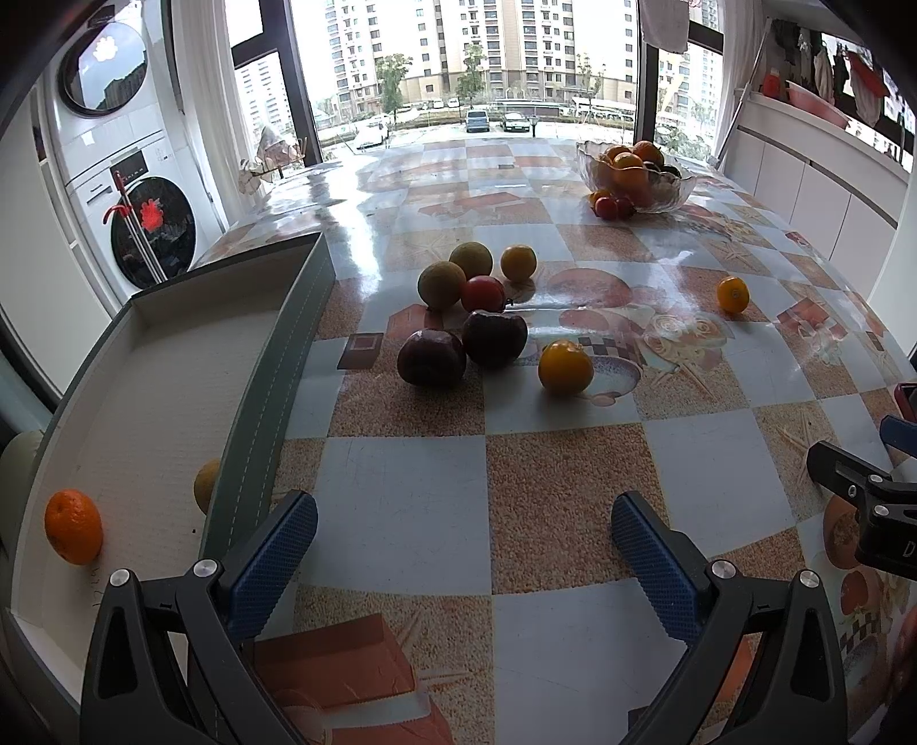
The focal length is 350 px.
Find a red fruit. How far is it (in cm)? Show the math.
Location: (482, 293)
Edges: (462, 293), (505, 293)
Span in pixels = 505 − 462 = 43 px
Physical span ≈ 2.1 cm
Depth = focal length × physical span ÷ span in pixels = 350 × 2.1 ÷ 43 = 17.1 cm
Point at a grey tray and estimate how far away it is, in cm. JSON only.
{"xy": [287, 338], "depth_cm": 15.2}
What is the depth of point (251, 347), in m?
0.184
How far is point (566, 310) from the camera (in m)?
0.183
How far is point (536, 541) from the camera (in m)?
0.109
